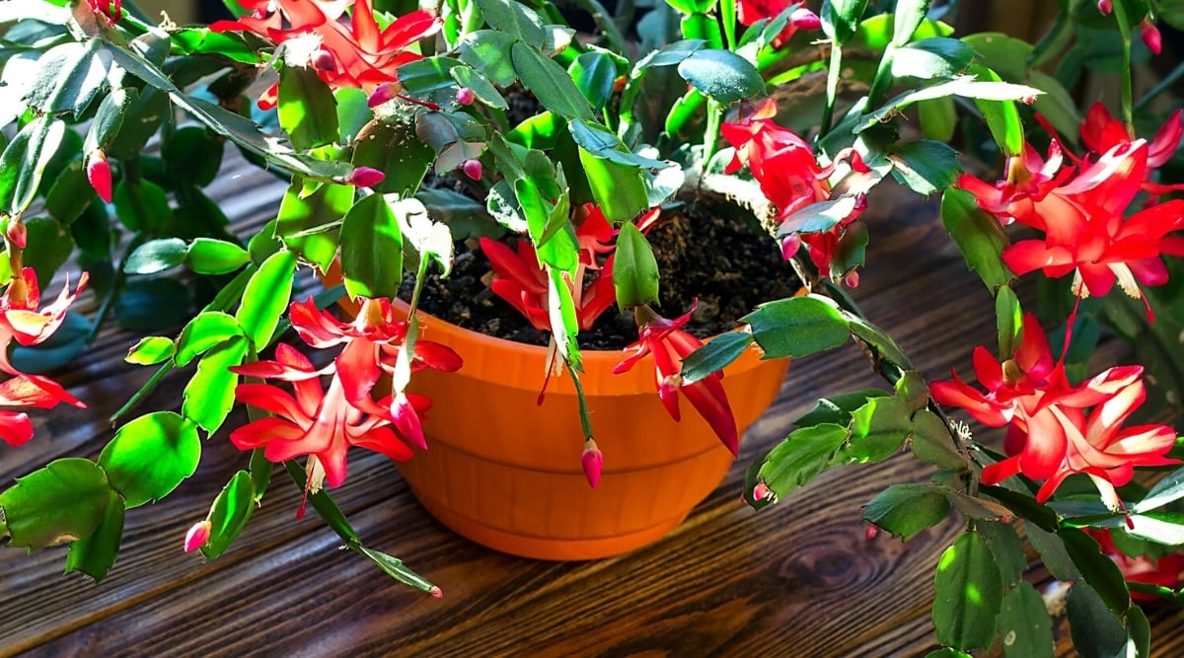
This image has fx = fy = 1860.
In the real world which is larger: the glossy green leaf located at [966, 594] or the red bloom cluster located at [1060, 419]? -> the red bloom cluster
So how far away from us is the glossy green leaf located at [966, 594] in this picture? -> around 552 millimeters
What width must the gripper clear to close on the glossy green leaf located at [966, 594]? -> around 20 millimeters
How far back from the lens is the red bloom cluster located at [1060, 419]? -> around 551 millimeters
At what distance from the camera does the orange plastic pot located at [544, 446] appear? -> around 622 millimeters
